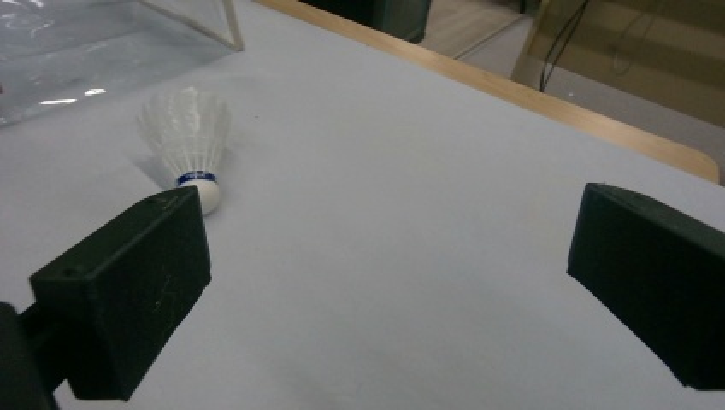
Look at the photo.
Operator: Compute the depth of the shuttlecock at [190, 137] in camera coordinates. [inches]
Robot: Around 9.6 in.
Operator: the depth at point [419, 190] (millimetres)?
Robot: Around 287 mm.
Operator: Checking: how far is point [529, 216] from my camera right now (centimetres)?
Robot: Around 27.9 cm.
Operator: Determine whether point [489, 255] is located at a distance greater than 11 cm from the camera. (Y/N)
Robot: Y.
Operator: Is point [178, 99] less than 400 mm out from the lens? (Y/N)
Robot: Y.
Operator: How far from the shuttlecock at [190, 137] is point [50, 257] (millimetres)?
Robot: Around 105 mm.
